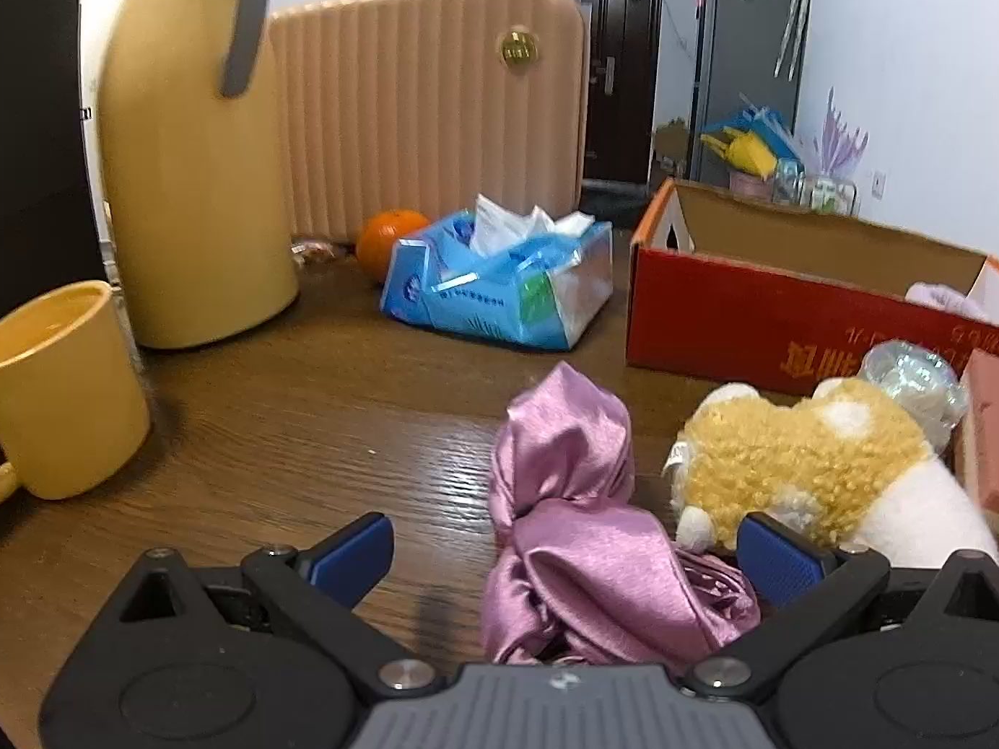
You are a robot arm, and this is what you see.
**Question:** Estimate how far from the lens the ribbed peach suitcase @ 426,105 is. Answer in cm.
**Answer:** Depth: 37.6 centimeters.

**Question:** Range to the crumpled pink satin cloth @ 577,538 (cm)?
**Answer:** Around 13.5 centimeters.

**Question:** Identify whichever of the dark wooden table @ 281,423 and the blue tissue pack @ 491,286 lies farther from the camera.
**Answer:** The blue tissue pack, it's more distant.

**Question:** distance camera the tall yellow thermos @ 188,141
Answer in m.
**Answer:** Its depth is about 0.235 meters.

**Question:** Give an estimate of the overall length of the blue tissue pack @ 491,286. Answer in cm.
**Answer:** 14.6 centimeters, roughly.

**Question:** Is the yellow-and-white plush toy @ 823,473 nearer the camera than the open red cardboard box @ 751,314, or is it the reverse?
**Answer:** The closer one is the yellow-and-white plush toy.

